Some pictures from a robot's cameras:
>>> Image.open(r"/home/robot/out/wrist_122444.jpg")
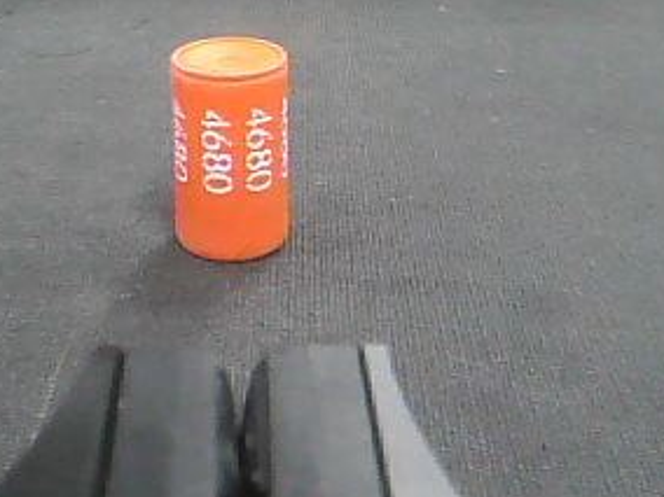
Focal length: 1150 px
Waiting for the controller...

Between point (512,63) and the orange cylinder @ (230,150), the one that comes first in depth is the orange cylinder @ (230,150).
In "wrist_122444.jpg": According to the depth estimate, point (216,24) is 724 millimetres from the camera.
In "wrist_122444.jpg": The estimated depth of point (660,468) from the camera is 370 millimetres.
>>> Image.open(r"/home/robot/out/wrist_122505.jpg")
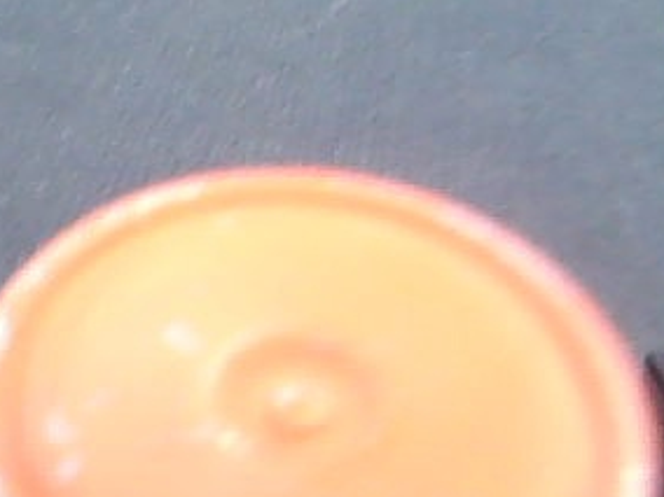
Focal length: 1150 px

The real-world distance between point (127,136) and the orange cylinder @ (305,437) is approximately 137 millimetres.
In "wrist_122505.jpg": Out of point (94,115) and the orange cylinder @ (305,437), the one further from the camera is point (94,115).
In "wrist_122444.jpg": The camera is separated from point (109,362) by 106 millimetres.
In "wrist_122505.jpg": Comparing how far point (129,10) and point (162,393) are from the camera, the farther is point (129,10).
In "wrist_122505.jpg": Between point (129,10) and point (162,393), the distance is 173 millimetres.
